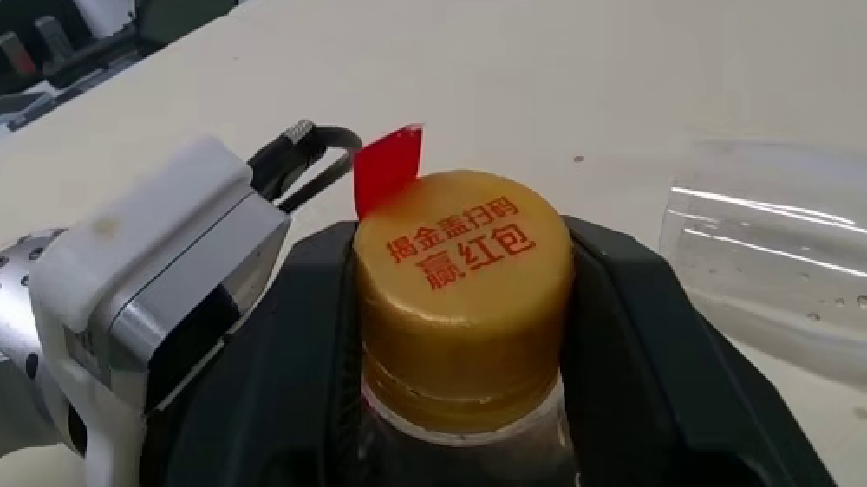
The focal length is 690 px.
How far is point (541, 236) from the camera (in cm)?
8.6
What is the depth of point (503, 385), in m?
0.083
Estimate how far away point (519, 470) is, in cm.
9.7
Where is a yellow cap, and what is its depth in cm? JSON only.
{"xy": [465, 257], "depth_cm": 8.4}
